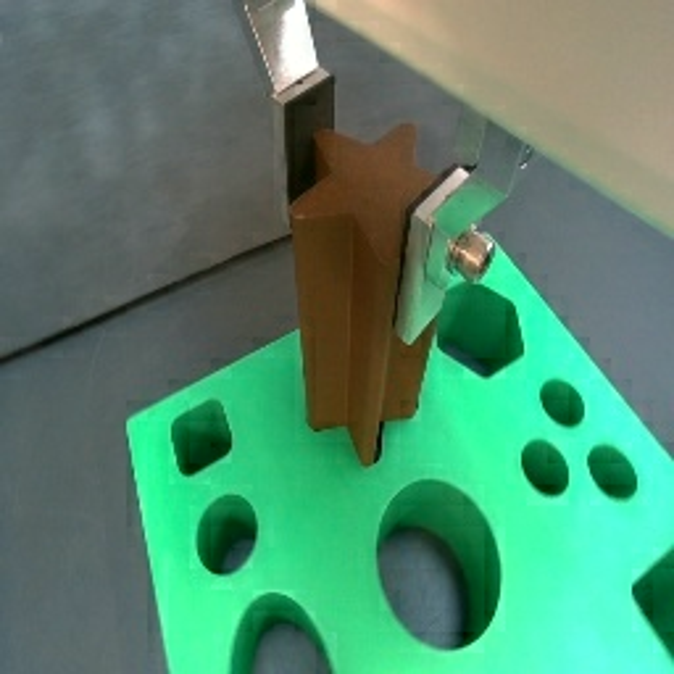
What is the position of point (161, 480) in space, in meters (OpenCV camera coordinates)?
(-0.076, 0.048, 0.187)

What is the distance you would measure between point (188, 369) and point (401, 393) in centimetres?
15.9

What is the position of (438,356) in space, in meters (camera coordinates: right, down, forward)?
(0.058, 0.007, 0.219)

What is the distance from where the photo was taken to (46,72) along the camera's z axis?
25.8 centimetres

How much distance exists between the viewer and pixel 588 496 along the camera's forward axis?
184 millimetres

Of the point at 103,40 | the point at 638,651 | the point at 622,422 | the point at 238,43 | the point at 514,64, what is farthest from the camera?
the point at 238,43

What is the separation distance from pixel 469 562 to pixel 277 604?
0.308 feet

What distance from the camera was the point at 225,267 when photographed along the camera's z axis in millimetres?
315

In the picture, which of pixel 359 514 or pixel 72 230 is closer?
pixel 359 514

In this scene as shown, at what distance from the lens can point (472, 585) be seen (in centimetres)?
20.0

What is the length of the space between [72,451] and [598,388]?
29.6 cm

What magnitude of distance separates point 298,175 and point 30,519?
0.695 ft

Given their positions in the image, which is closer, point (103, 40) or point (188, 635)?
point (188, 635)

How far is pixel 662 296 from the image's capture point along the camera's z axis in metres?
0.30

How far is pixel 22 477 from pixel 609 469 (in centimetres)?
31.8

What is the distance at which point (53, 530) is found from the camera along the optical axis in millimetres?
224

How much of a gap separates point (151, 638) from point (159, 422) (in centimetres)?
7.9

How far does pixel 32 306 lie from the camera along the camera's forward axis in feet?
0.89

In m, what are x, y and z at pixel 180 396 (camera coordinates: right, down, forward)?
(-0.075, 0.021, 0.208)

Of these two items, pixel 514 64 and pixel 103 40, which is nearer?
pixel 514 64

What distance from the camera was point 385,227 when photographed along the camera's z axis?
0.384ft

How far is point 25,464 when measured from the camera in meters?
0.24

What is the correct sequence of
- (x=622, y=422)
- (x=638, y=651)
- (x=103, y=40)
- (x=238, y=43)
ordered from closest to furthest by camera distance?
(x=638, y=651), (x=622, y=422), (x=103, y=40), (x=238, y=43)
